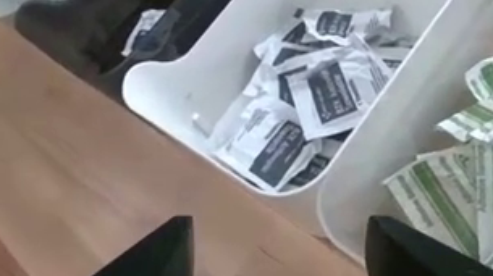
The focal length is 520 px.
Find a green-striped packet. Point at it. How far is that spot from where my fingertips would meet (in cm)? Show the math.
Where the fingertips would meet: pixel (288, 232), depth ≈ 10.9 cm
Green-striped packet: pixel (430, 188), depth ≈ 22.9 cm
Forward = object depth − fingertip depth = 22.9 − 10.9 = 12.0 cm
Right of the fingertips ≈ 7.4 cm
Down from the fingertips ≈ 0.1 cm
Distance = √(forward² + right² + down²) = √(12.0² + 7.4² + 0.1²) = 14.1 cm
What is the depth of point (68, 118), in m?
0.42
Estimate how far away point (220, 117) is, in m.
0.34
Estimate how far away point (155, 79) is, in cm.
29.8
